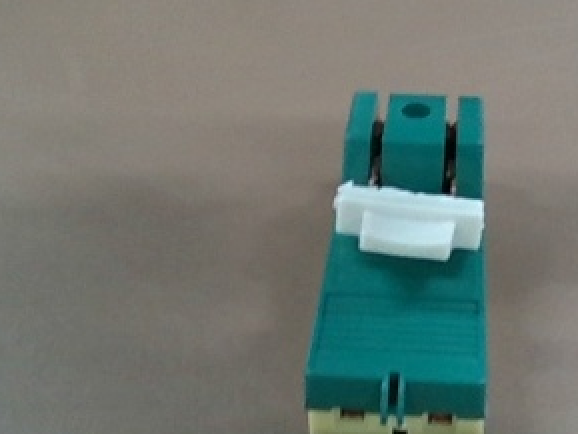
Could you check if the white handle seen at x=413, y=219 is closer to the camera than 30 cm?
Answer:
Yes
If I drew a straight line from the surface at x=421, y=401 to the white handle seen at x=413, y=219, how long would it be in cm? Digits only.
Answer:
4.7
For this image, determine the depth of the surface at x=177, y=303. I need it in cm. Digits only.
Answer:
24.8
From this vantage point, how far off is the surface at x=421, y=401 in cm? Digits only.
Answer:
18.1
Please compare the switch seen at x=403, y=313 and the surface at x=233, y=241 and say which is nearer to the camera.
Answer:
switch seen at x=403, y=313
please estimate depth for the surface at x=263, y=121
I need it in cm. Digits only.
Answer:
32.8
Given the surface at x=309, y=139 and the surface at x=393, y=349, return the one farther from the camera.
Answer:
surface at x=309, y=139
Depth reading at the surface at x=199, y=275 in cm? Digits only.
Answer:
25.7
